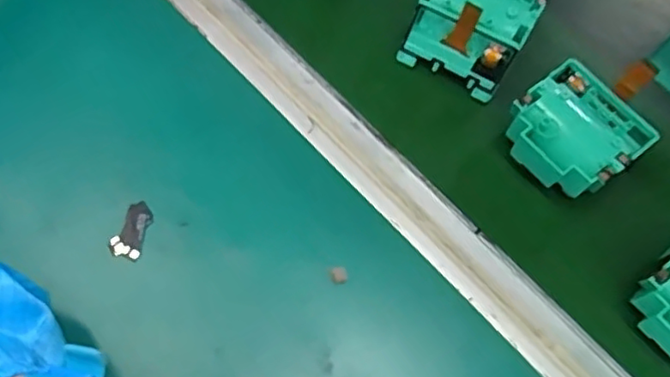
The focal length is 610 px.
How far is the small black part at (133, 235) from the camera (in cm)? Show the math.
Opposite edges: (142, 201), (122, 258)
Physical size ≈ 4.0 cm
Size in pixels = √((142 - 122)² + (258 - 201)²) = 60 px
Distance = focal length · physical size / size in pixels = 610 · 4.0 / 60 = 40.7 cm
